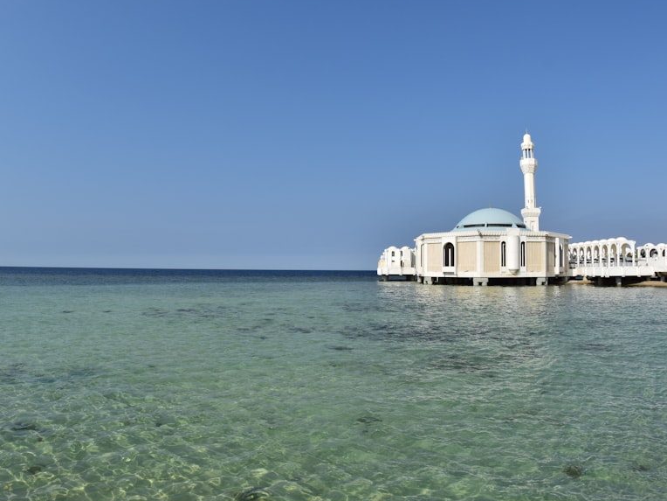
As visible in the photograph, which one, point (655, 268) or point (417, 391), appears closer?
point (417, 391)

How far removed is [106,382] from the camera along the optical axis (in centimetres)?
1194

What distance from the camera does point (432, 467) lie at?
6891 mm

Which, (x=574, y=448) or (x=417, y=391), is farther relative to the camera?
(x=417, y=391)

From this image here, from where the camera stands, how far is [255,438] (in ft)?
26.4

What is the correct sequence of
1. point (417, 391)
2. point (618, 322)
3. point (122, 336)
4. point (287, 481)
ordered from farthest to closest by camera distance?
point (618, 322)
point (122, 336)
point (417, 391)
point (287, 481)

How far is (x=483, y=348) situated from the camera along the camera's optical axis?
17.0m

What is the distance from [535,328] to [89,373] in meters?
17.8

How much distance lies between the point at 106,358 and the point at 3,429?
664 centimetres

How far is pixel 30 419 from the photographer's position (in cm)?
908

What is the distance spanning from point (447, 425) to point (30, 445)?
6.54 meters

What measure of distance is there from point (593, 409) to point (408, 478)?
4.98 m

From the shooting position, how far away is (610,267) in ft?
214

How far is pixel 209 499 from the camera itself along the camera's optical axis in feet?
19.7

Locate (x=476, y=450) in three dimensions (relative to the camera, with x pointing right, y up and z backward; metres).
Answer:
(2.09, -2.93, -7.49)

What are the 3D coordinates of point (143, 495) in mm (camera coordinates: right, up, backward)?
(-2248, -2901, -6112)

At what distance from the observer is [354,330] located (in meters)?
22.1

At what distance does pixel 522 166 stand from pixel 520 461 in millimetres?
73662

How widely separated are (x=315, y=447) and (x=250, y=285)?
229 ft

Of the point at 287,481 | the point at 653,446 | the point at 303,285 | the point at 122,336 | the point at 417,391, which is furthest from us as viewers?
the point at 303,285

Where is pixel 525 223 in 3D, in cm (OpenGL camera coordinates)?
(2819, 393, -7549)

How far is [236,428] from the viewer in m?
8.53

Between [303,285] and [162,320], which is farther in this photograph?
[303,285]
